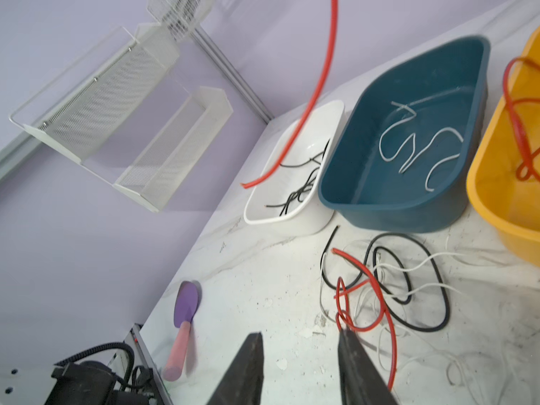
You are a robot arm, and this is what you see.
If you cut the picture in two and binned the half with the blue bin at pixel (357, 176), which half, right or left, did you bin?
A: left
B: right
B
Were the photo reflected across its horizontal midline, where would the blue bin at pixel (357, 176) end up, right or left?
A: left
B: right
B
